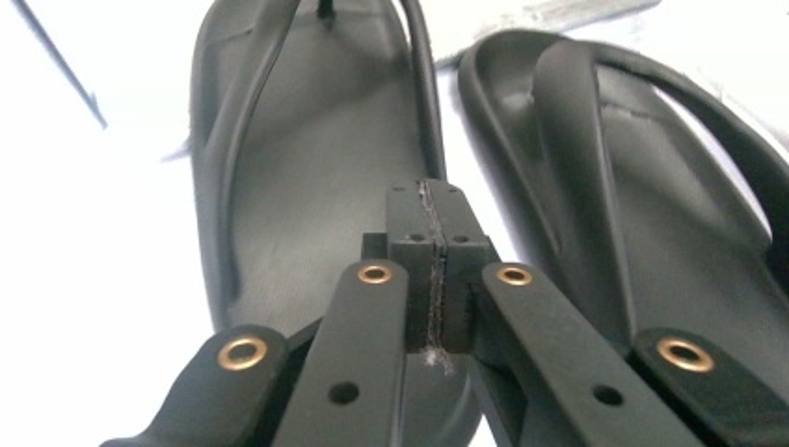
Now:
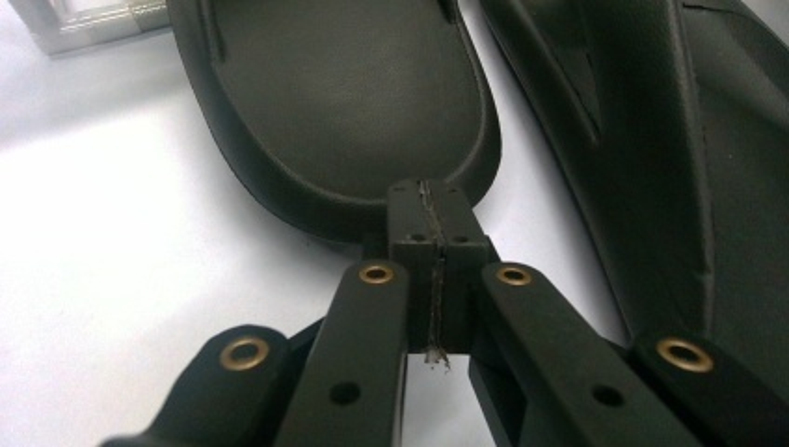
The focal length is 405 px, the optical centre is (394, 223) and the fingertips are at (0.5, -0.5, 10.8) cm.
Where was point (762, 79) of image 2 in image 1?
[694, 183]
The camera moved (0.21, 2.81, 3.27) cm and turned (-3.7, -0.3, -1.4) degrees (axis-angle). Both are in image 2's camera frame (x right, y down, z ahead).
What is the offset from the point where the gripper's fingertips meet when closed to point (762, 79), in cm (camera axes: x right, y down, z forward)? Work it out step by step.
Match in image 1: (694, 183)
Lens distortion: small
Without the rotation = (694, 183) rotated by (3.7, 0.3, 1.4) degrees = (701, 164)
Shift in y = 164 − 79 = 85 px
Pixels from centre = 164 − 223 = -59 px
Depth = (focal length × move down − pixels from centre × move ahead) / shift = (405 × 2.81 − (-59) × 3.27) / 85 = (1138.05 − (-192.93)) / 85 = 1330.98 / 85 = 15.7 cm
Right of the camera = (x − centre x) × depth / focal length = (762 − 394) × 15.7 / 405 = 14.3 cm
Down from the camera = (y − centre y) × depth / focal length = (79 − 223) × 15.7 / 405 = -5.6 cm
Offset = (right, down, depth) − fingertips = (14.3, -5.6, 15.7) − (0.5, -0.5, 10.8) = (13.8, -5.1, 4.9) cm
Between the fingers? no
